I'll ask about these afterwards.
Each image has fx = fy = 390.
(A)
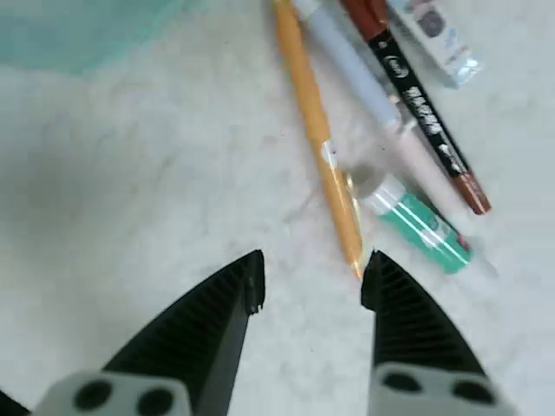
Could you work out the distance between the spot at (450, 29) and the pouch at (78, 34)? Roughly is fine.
Close to 17 centimetres.
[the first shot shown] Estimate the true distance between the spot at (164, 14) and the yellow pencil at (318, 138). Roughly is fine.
Looks like 9 centimetres.
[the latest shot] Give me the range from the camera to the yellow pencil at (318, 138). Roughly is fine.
About 18 centimetres.
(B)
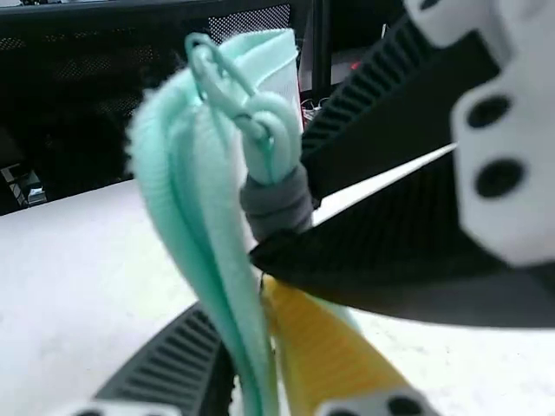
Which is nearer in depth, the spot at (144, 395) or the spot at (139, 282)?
The spot at (144, 395) is in front.
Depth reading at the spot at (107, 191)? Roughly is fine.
Looks like 47 centimetres.
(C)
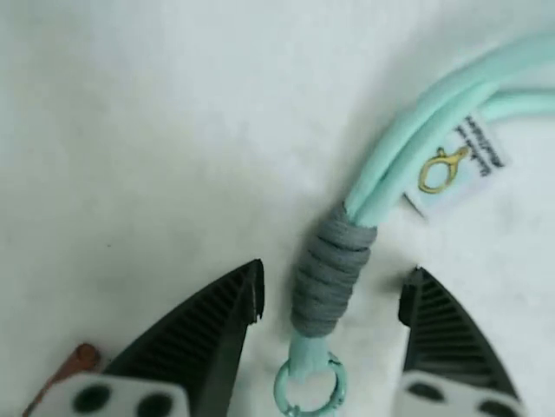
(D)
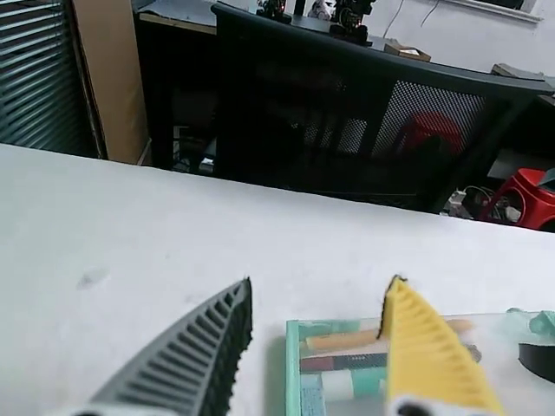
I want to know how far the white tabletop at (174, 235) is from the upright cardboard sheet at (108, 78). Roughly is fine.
roughly 79 centimetres
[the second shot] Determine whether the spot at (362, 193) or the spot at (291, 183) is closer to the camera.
The closer one is the spot at (291, 183).
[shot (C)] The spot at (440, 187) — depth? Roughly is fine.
Roughly 11 centimetres from the viewpoint.
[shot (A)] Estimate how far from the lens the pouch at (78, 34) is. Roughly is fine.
Around 17 centimetres.
